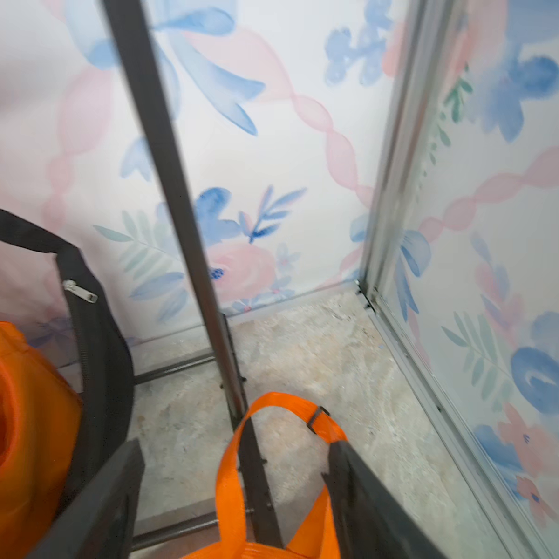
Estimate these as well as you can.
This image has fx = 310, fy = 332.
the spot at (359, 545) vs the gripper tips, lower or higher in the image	lower
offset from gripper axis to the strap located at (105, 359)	left 16 centimeters, then down 15 centimeters
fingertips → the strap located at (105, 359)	31 centimeters
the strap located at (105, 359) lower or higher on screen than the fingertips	higher
